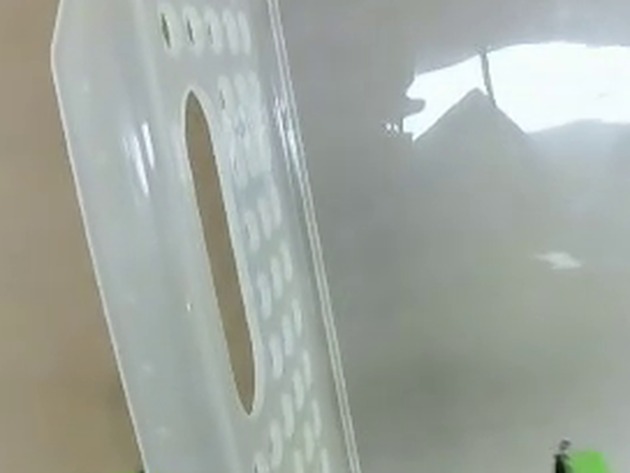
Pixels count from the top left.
> The surface at (x=42, y=147) or the surface at (x=114, y=212), farther from camera?
the surface at (x=42, y=147)
> Kindly provide the distance between the surface at (x=114, y=212) and the surface at (x=517, y=281). Round it.
approx. 10 cm
> what's the real distance the surface at (x=385, y=420) to the surface at (x=42, y=147)
Round it.
approx. 10 cm
> Give me the direct distance from the surface at (x=420, y=260) to the surface at (x=584, y=5). Round it.
approx. 7 cm
